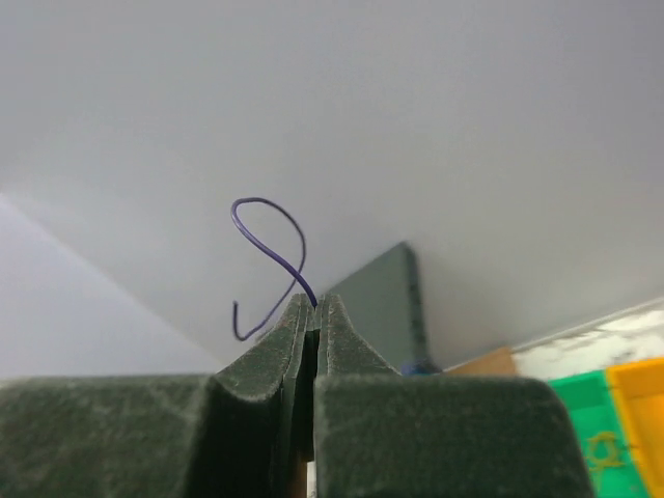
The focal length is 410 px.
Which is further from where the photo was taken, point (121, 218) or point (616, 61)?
point (121, 218)

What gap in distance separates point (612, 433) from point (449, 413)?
0.745 m

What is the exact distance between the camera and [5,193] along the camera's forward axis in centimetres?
88.6

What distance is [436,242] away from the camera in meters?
0.747

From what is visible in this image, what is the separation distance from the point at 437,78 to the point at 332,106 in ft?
0.534

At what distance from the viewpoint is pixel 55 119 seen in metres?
0.751

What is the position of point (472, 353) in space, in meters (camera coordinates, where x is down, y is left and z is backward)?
(0.224, -0.302, -0.890)

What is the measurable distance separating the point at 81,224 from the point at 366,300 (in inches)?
25.91

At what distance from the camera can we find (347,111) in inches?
25.26

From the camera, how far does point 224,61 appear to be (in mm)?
634

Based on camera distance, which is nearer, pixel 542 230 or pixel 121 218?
pixel 542 230

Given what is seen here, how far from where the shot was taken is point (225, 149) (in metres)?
0.722

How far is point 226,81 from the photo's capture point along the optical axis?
0.650 meters

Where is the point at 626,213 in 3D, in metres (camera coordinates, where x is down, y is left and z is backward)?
(-0.061, -0.467, -0.645)

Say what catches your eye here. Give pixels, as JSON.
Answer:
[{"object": "thin purple wire", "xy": [296, 250]}]

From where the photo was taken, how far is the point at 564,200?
65.2 centimetres

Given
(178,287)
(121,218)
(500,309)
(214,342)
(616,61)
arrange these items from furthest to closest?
1. (214,342)
2. (178,287)
3. (121,218)
4. (500,309)
5. (616,61)

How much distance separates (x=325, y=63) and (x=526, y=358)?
0.666 meters
